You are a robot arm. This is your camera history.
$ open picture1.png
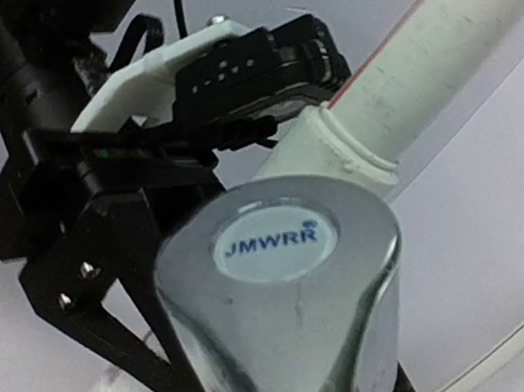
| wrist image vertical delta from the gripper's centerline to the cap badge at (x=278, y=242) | 1.2 inches up |
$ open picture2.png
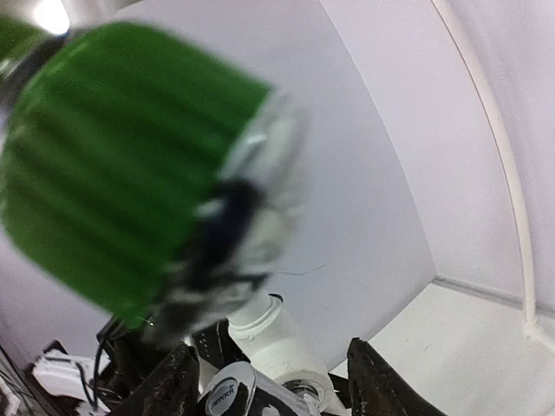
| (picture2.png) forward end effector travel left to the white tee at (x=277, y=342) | 1.3 inches |
